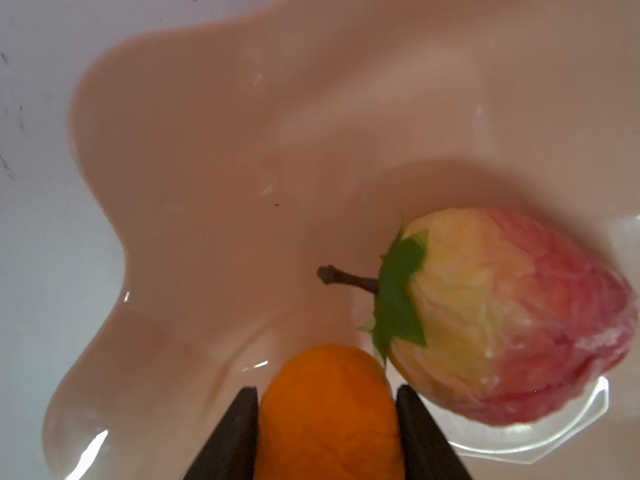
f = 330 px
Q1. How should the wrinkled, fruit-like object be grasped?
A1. Gently, around its body, avoiding the stem.

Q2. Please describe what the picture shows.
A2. A wrinkled, fruit-like object with a stem and leaf lies in a wavy-edged, pinkish-beige container, with a rounded orange object between dark gripper-like parts at the bottom edge.

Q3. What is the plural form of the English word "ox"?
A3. Oxen

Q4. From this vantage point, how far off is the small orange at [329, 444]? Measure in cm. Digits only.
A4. 7.5

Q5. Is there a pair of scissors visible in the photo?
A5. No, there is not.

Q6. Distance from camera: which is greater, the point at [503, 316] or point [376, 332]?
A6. point [376, 332]

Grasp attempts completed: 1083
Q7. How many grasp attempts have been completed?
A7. 1083 grasp attempts

